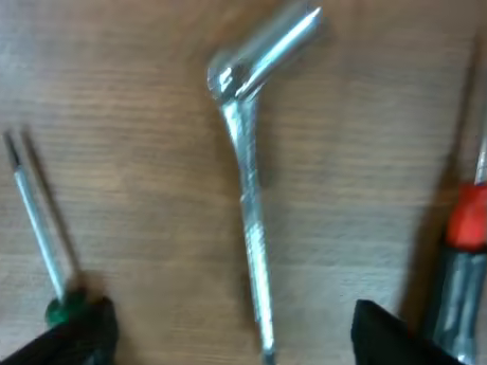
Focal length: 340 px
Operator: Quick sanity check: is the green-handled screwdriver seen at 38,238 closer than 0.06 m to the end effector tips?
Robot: No.
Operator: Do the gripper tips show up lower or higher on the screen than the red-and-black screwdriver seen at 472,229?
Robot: Lower.
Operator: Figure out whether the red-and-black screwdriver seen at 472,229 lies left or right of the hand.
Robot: right
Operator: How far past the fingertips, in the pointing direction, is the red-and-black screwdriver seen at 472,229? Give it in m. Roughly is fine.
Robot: 0.04
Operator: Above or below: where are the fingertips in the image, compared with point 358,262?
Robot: Below.
